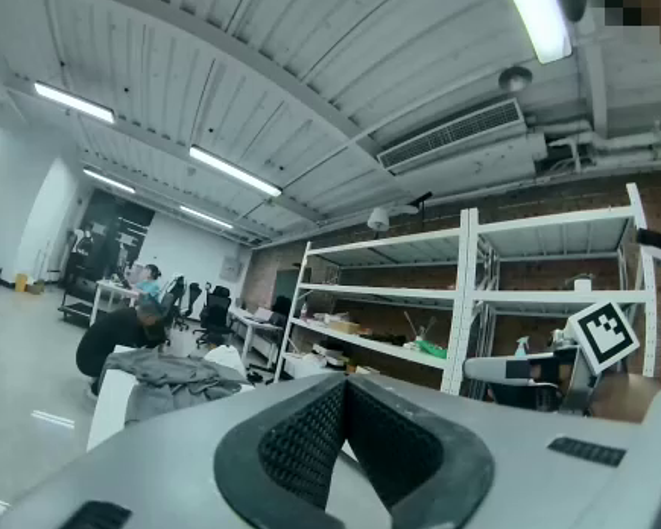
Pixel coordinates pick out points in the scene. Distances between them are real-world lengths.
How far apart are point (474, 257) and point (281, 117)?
219.4cm

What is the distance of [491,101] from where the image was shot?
4.318ft

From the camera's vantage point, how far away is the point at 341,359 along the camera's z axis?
238.9 centimetres

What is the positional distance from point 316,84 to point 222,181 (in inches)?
110.23

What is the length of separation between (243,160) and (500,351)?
3.682 metres

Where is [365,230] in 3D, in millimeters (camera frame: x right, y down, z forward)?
(499, -492, 3232)

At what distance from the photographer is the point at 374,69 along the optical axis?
54.94 inches

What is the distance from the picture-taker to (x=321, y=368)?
2.202 m

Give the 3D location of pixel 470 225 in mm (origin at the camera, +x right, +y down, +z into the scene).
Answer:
(901, -253, 1325)

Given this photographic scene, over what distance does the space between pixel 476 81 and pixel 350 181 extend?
1965mm

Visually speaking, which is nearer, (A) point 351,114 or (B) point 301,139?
(A) point 351,114

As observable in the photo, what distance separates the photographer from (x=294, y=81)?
1581 mm

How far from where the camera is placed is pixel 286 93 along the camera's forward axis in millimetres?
1569

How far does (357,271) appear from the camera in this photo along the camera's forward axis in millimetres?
3013

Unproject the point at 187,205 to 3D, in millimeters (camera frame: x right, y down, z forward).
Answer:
(-3163, -1287, 4578)

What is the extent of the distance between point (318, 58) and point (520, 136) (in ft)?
5.276

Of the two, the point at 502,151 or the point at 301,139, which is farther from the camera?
the point at 301,139

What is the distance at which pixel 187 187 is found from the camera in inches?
170.64

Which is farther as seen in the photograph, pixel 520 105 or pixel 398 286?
pixel 398 286

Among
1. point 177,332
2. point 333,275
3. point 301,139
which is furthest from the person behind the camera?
point 177,332

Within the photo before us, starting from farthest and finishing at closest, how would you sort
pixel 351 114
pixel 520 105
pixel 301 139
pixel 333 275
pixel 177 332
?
pixel 177 332 > pixel 333 275 > pixel 301 139 > pixel 351 114 > pixel 520 105

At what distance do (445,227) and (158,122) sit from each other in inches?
148.45

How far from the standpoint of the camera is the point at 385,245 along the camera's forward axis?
1.968 meters
